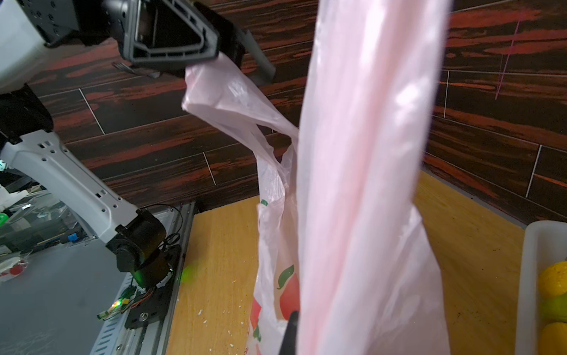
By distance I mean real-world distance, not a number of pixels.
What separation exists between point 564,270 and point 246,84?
17.64 inches

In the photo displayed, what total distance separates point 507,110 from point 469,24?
0.19m

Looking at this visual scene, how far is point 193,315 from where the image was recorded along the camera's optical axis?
0.45 metres

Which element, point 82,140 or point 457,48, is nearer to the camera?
point 457,48

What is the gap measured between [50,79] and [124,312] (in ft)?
1.82

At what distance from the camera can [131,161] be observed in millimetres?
739

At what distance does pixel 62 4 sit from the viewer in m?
0.25

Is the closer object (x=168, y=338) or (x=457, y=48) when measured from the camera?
(x=168, y=338)

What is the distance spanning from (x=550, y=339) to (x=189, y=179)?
839mm

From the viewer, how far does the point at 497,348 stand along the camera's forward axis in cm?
28.6

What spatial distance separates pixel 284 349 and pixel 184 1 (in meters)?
0.25

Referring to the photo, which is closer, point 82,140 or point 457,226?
point 457,226

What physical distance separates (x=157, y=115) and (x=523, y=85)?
0.85m

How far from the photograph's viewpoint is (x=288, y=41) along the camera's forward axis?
697 mm

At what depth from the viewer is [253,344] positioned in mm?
172

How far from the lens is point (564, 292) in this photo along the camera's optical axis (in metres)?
0.25

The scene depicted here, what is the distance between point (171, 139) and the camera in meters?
0.74

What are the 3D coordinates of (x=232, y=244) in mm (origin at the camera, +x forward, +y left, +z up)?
(596, 124, -158)

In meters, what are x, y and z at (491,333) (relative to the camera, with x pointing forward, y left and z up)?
(0.302, -0.292, -0.205)

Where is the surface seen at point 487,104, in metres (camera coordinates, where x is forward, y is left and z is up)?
(0.484, -0.440, 0.146)

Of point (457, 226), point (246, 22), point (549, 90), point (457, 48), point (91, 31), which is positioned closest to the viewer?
point (91, 31)

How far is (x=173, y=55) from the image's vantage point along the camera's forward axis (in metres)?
0.23

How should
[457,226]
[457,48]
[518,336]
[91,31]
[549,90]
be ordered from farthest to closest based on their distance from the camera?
[457,48] > [457,226] > [549,90] > [91,31] > [518,336]
